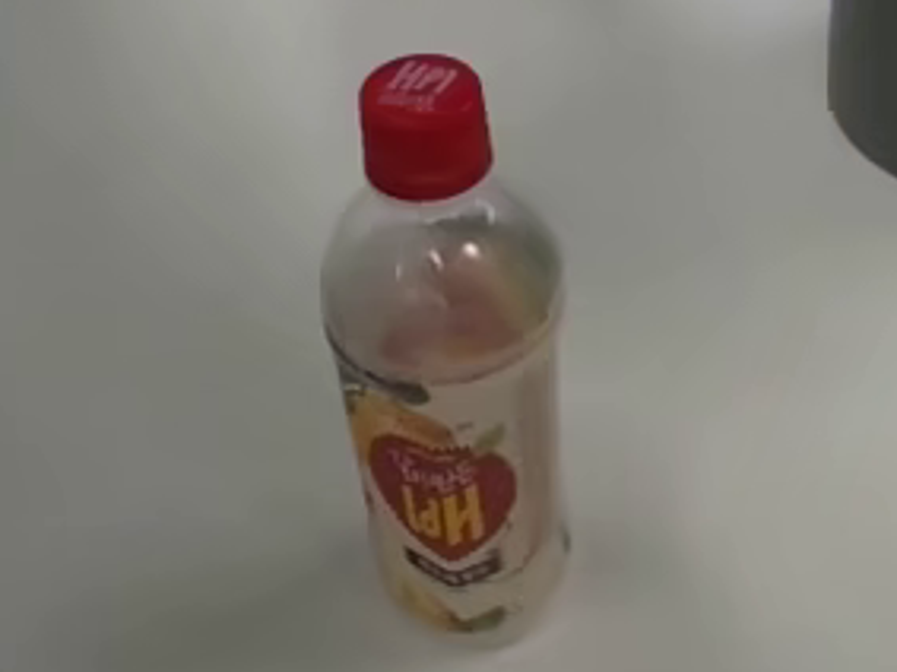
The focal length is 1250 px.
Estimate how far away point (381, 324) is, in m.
0.318
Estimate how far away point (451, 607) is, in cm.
40.3
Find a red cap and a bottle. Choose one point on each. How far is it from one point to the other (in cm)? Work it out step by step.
Red cap: at (416, 128), depth ~ 28.7 cm
Bottle: at (442, 318), depth ~ 31.5 cm
Difference in the image plane ~ 4.4 cm
Depth difference = 31.5 - 28.7 = 2.8 cm
Distance = sqrt(difference in the image plane**2 + depth difference**2) = sqrt(4.4**2 + 2.8**2) = 5.2 cm
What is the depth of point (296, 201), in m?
0.589
